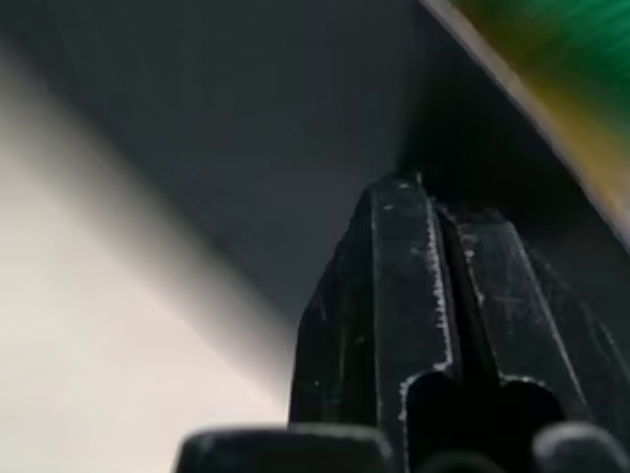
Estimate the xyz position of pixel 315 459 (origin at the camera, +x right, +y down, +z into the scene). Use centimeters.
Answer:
(0.0, 1.8, 5.8)

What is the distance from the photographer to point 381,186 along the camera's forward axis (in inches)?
3.21

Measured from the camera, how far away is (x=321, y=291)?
0.251ft

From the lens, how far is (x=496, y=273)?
72 millimetres

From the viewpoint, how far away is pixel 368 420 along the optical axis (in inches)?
2.46

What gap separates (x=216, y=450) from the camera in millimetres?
59

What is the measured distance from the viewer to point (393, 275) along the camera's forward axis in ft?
0.232

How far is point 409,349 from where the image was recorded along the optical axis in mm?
64

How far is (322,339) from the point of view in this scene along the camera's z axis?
0.230ft

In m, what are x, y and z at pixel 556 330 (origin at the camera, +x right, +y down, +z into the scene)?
(0.024, 0.009, 0.067)

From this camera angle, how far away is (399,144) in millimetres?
93

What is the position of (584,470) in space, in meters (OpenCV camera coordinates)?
(0.023, 0.020, 0.058)
